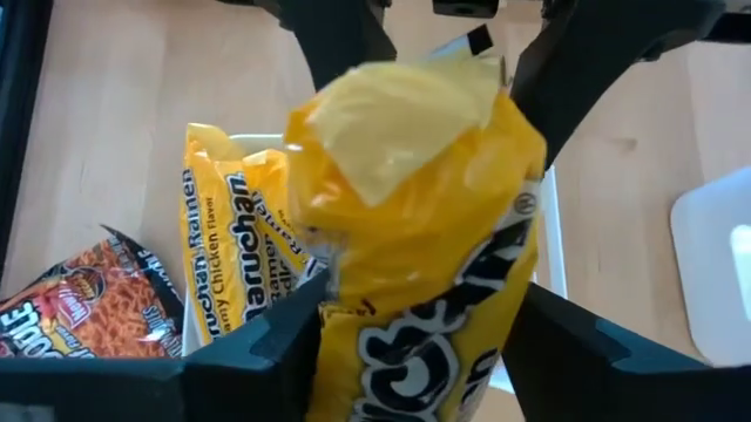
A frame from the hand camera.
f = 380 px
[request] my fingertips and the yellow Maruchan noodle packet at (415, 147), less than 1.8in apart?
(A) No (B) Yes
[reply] (A) No
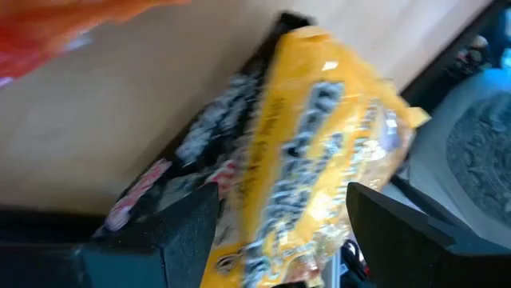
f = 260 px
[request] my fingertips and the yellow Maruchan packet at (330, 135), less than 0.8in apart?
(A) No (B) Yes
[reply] (A) No
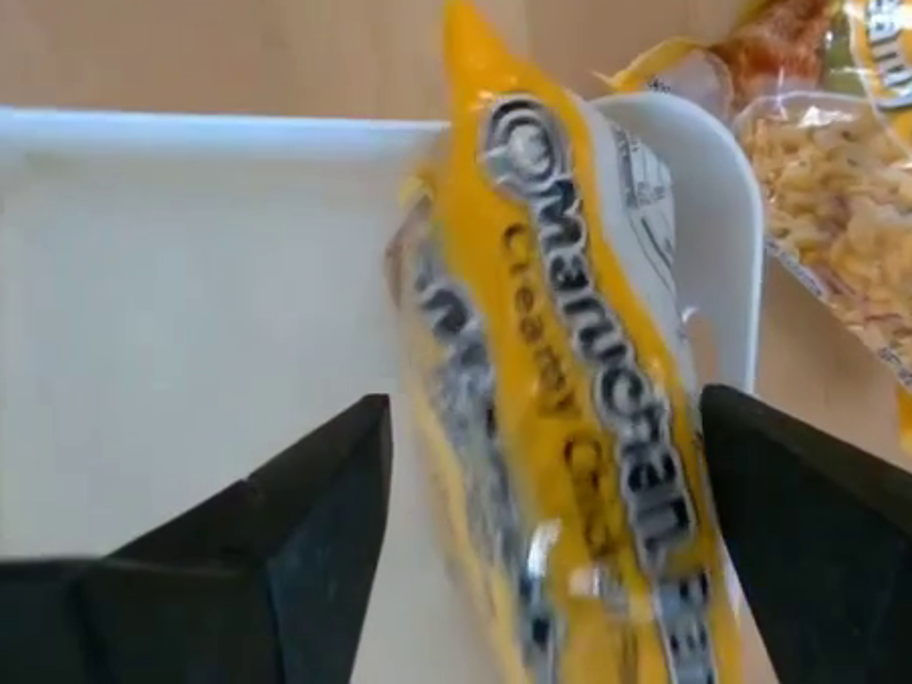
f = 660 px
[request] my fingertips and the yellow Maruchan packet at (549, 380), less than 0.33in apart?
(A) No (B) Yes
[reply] (A) No
